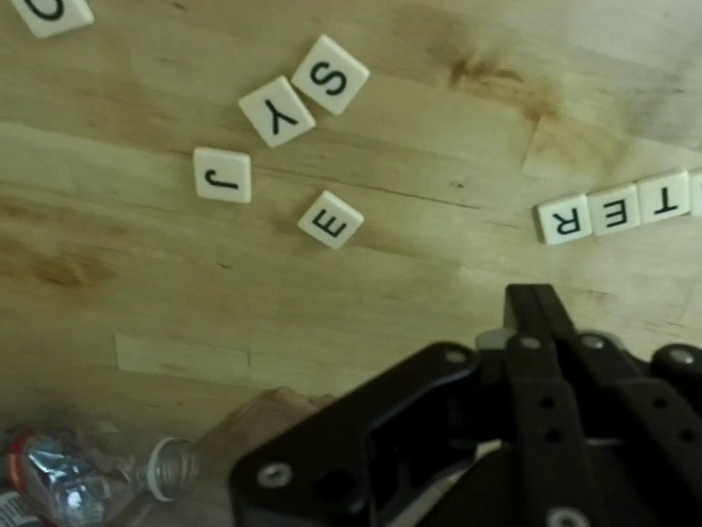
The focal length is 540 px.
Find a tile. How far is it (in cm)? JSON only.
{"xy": [330, 77], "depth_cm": 17.3}
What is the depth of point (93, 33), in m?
0.167
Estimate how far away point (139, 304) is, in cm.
23.1
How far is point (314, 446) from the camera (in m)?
0.092
